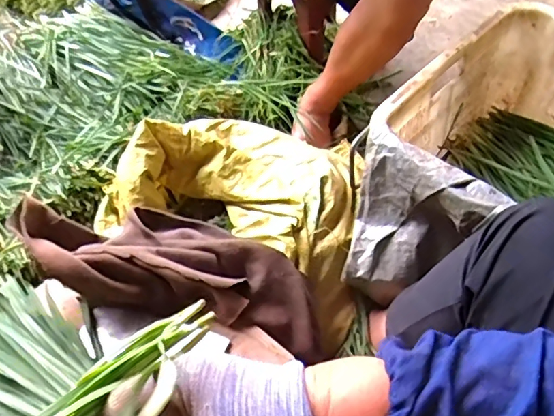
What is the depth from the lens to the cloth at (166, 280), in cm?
63.4
